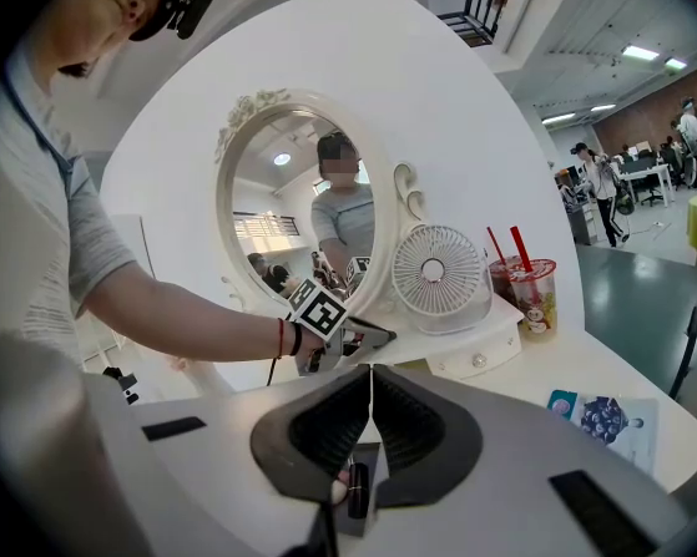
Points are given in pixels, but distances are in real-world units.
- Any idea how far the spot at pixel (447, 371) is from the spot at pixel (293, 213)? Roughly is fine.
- 52 cm
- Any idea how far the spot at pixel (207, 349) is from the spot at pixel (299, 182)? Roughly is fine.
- 43 cm
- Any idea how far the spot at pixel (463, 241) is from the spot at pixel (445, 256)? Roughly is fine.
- 4 cm
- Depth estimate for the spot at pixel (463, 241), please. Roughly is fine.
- 25 cm
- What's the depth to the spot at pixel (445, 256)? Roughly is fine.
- 27 cm
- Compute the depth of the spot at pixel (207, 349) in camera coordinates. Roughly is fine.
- 23 cm
